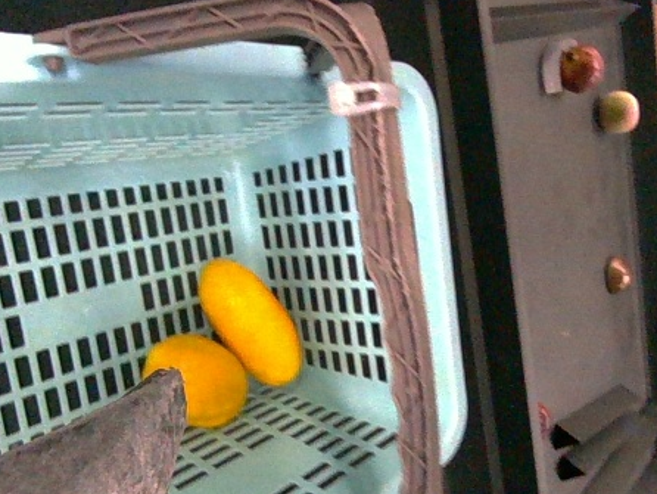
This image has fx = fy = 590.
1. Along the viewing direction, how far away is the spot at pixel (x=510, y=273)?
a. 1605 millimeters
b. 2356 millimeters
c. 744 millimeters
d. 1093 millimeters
c
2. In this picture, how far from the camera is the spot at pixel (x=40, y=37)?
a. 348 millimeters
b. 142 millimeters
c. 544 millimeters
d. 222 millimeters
d
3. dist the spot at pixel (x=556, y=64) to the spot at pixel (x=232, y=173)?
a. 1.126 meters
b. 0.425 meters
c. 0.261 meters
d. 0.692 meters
d
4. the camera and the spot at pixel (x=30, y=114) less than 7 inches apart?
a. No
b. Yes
a
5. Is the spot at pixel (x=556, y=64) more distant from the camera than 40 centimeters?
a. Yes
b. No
a
